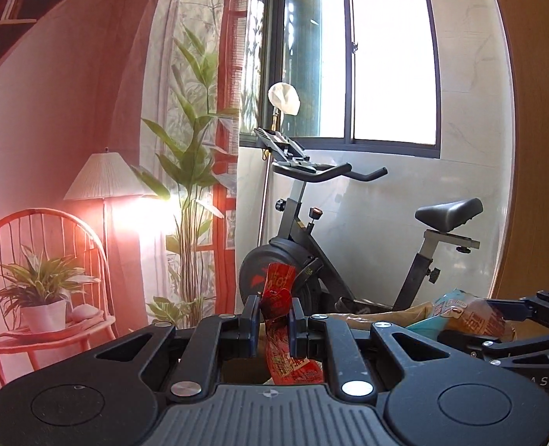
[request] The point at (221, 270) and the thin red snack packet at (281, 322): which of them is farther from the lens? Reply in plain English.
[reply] The point at (221, 270) sits farther back.
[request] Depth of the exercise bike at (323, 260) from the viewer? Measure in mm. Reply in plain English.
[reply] Somewhere near 1144 millimetres.
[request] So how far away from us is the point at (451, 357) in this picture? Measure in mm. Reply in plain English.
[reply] Close to 65 millimetres.
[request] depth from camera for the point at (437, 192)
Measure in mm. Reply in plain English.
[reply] The point at (437, 192) sits about 1059 millimetres away.
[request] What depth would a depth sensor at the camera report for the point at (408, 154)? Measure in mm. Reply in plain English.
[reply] Looks like 1143 millimetres.
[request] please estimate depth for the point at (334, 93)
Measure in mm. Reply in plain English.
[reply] It's roughly 1491 millimetres from the lens.
